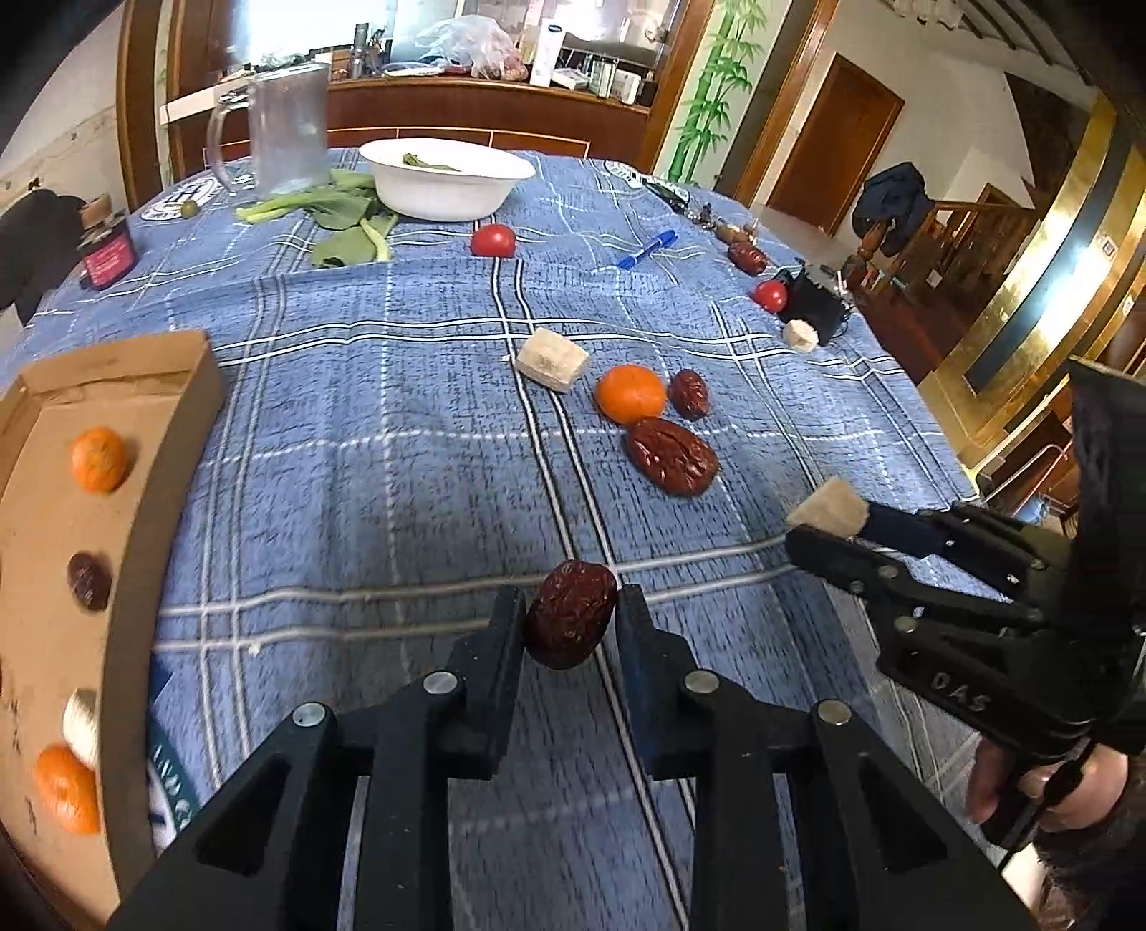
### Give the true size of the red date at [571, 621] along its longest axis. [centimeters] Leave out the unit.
3.1

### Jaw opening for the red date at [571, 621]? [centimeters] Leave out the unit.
2.1

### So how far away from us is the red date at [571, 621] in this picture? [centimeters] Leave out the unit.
10.9

